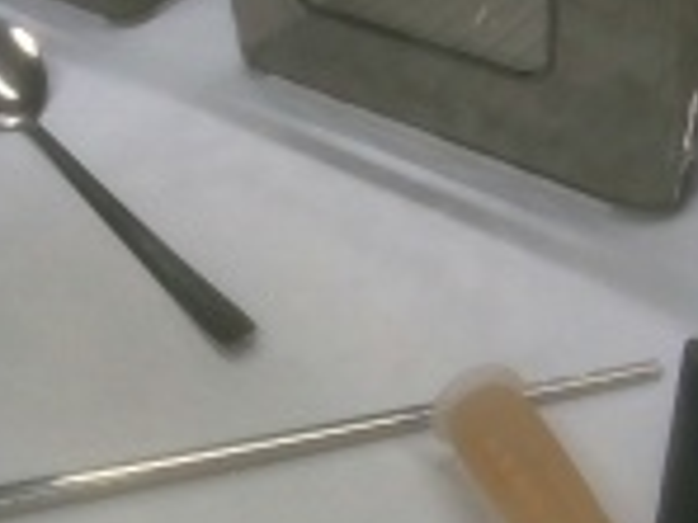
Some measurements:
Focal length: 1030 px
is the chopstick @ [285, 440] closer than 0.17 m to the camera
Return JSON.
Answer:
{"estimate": false}
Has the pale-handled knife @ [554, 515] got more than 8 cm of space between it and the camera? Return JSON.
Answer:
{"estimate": true}
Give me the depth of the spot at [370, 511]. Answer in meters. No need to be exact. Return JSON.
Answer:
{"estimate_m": 0.21}
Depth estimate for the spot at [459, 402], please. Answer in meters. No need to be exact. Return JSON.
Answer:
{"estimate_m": 0.22}
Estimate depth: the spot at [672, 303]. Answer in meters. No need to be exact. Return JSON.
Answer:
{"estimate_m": 0.25}
